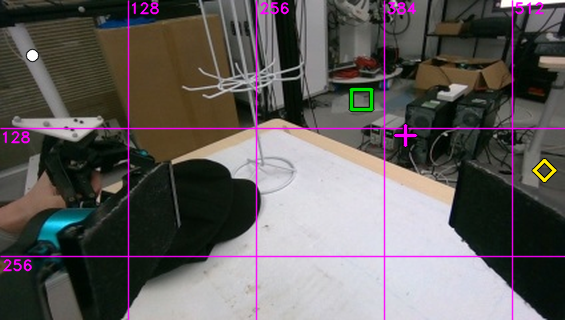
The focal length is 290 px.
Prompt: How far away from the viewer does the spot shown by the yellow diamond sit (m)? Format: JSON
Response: {"answer_m": 1.50}

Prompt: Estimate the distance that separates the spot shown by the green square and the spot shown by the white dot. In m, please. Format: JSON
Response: {"answer_m": 2.54}

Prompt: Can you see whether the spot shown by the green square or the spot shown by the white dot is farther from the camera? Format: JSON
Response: {"answer": "spot shown by the green square"}

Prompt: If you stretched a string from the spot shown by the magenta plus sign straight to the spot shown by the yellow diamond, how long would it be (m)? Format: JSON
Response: {"answer_m": 0.70}

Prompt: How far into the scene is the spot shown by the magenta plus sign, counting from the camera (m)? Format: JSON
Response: {"answer_m": 1.75}

